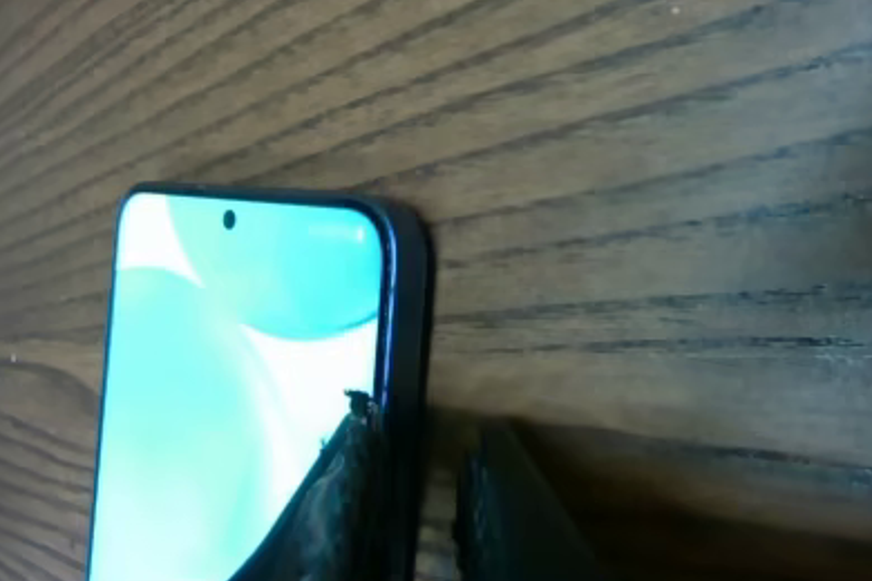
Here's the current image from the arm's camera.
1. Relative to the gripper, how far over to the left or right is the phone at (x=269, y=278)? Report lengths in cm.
My estimate is 2.8 cm to the left.
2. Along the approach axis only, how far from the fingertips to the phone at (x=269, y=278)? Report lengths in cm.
Around 2.6 cm to go.
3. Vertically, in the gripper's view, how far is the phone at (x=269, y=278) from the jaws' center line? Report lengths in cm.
Shift 1.1 cm up to line up.
